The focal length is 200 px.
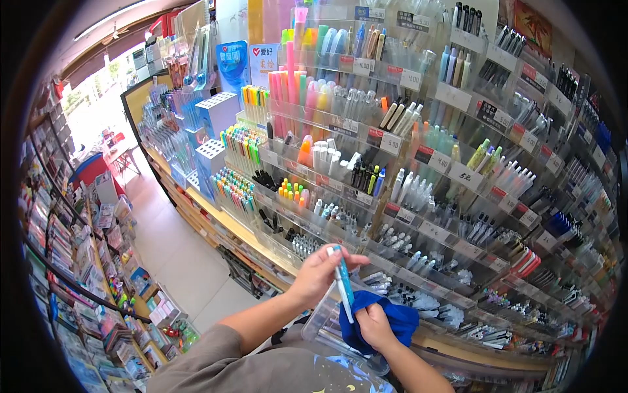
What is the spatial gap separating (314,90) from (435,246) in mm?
370

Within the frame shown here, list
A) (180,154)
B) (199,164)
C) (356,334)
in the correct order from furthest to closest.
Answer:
1. (180,154)
2. (199,164)
3. (356,334)

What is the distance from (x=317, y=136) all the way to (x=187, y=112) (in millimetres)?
649

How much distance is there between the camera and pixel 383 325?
0.272m

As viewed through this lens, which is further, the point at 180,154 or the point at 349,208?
the point at 180,154

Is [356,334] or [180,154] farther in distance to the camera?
[180,154]

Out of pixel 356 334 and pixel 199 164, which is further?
pixel 199 164

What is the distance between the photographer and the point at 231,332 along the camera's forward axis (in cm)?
24.8

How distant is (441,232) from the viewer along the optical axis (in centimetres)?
30.1

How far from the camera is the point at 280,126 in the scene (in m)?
0.411

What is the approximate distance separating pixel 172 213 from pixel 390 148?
8.160ft

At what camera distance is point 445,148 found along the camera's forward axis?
0.263 metres

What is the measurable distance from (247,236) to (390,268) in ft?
1.512

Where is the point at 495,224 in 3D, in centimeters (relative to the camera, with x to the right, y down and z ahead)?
(30.7, 5.0, 26.6)

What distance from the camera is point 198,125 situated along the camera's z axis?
2.169 feet

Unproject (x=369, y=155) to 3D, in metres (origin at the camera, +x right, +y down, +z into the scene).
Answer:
(0.076, -0.072, 0.341)

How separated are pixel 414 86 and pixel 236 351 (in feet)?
1.595

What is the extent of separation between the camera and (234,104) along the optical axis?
2.082 feet

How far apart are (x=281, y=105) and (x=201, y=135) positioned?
0.507m

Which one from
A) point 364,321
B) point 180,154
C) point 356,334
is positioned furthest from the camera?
point 180,154

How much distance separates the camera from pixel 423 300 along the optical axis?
354 mm

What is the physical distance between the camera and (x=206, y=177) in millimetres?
605

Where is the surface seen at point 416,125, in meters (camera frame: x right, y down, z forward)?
(0.132, -0.105, 0.262)
